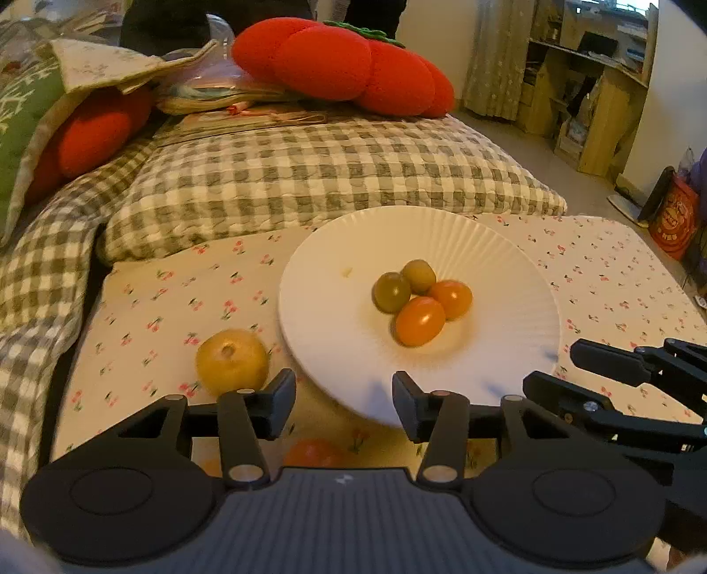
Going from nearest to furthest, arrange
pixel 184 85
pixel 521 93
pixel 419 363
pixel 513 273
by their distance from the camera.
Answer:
pixel 419 363
pixel 513 273
pixel 184 85
pixel 521 93

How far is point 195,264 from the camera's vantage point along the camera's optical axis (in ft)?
0.998

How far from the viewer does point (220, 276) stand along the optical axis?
29.2 cm

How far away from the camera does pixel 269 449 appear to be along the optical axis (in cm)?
19.6

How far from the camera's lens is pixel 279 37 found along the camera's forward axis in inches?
13.17

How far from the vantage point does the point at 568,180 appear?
1.324 m

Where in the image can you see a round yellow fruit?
(231,362)

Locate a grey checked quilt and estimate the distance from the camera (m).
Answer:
(309, 177), 0.330 m

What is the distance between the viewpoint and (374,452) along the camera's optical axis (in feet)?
0.641

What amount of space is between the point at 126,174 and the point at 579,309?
2.017 feet

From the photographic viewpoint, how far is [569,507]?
0.135ft

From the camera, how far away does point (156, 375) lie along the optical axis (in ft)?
0.745

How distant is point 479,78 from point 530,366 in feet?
7.685

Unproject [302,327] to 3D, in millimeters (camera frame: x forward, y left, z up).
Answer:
(216, 27, -17)

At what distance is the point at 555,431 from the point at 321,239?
0.233m

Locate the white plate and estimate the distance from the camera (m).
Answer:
(335, 283), 0.260 m

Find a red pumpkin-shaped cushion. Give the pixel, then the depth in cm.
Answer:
(344, 66), 34.1 cm

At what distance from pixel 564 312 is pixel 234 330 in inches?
12.04

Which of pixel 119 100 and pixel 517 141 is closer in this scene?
pixel 119 100

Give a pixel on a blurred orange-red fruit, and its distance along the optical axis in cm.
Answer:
[313,453], 16.9 cm

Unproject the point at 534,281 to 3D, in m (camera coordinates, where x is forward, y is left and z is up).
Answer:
(0.242, -0.160, 0.017)

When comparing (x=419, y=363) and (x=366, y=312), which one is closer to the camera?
(x=419, y=363)

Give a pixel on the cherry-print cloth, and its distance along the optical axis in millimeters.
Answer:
[167, 309], 269 millimeters
